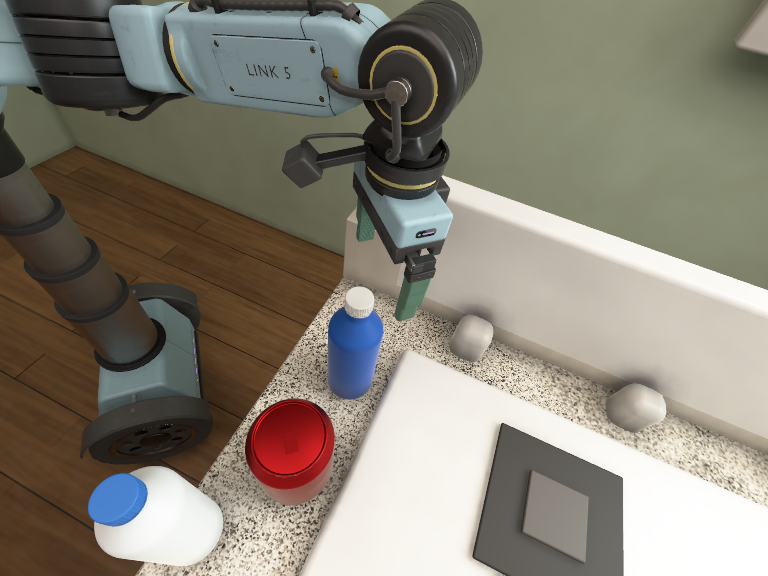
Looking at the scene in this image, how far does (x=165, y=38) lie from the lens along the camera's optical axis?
11.31 inches

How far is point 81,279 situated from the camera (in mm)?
854

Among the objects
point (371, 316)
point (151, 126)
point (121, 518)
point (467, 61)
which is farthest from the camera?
point (151, 126)

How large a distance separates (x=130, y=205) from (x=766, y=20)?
257.2cm

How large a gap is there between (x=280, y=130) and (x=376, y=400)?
141.6 centimetres

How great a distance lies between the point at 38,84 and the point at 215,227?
6.008 ft

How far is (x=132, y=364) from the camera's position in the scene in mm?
1117

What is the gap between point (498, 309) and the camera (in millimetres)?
619

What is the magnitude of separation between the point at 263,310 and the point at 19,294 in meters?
1.06

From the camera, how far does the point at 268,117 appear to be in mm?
1587

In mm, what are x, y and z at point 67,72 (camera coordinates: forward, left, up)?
(295, 254, 173)

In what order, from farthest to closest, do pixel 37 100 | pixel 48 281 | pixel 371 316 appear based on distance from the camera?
pixel 37 100 > pixel 48 281 > pixel 371 316

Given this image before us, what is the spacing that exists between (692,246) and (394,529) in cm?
138.1

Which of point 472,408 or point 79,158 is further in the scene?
point 79,158

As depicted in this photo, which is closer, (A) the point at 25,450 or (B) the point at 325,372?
(B) the point at 325,372

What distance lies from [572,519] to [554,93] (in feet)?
3.67

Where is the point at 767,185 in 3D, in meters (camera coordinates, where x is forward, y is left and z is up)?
(1.053, -1.099, 0.294)

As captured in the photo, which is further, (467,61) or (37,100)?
(37,100)

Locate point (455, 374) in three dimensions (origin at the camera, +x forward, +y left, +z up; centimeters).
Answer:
(60.0, -11.7, -14.1)

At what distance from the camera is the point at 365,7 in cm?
25.1

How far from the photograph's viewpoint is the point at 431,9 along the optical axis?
22.4 centimetres

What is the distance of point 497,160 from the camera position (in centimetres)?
131.7

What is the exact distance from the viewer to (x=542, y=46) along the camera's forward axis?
3.410 ft
